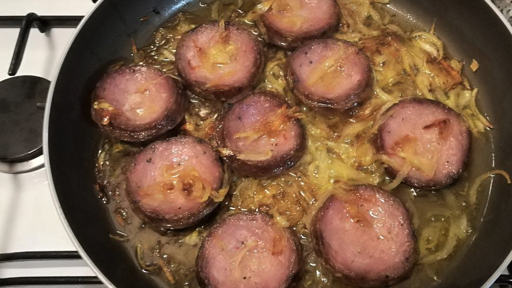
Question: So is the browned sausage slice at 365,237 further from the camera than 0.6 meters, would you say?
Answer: no

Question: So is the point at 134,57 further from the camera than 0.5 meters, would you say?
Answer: no

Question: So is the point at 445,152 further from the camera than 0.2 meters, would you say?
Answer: yes

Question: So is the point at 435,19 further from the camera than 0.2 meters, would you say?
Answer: yes

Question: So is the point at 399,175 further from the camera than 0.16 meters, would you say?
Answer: yes

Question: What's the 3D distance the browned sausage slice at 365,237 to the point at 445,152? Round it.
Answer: About 0.07 meters, straight-line.

